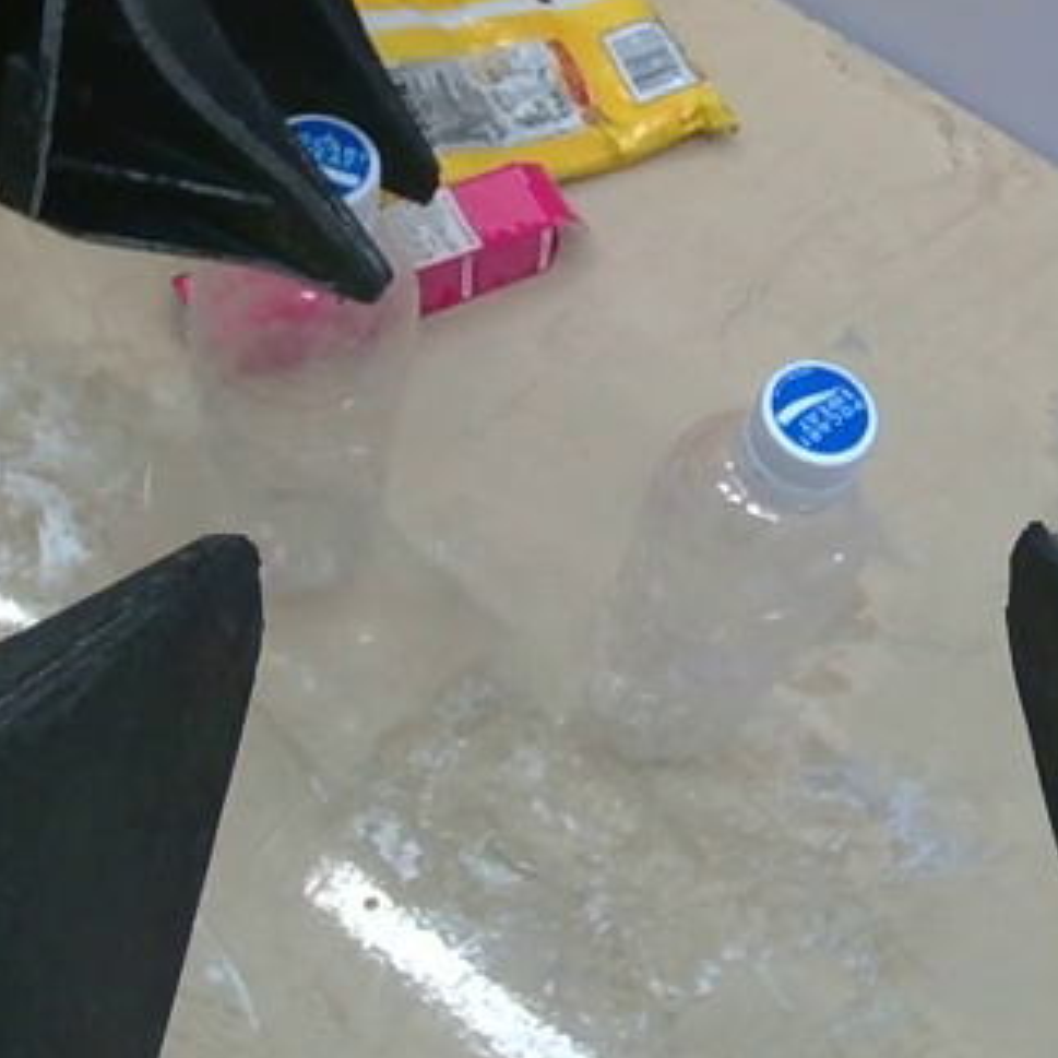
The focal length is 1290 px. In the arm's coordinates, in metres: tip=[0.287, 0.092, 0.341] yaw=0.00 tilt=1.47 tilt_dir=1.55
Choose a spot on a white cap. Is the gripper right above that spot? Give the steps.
White cap: pixel (817, 414)
Going straight down, the gripper lands at: (437, 1006)
Error right in the picture ≈ 0.068 m
Error up in the picture ≈ 0.102 m
Picture right, in the arm's axes = (cos(yaw), sin(yaw)) = (cos(0.00), sin(0.00)) = (1.000, 0.000)
Picture up, in the arm's axes = (-sin(yaw), cos(yaw)) = (0.000, 1.000)
Move = error right × picture right + error up × picture up = 0.068 × (1.000, 0.000) + 0.102 × (0.000, 1.000) = (0.068, 0.102) m
Target = tip + move = (0.287, 0.092) + (0.068, 0.102) = (0.355, 0.194) m
Length of the move = √(0.068² + 0.102²) = 0.123 m
Lined up (within 0.02 m)? 0.123 ≥ 0.02, so no
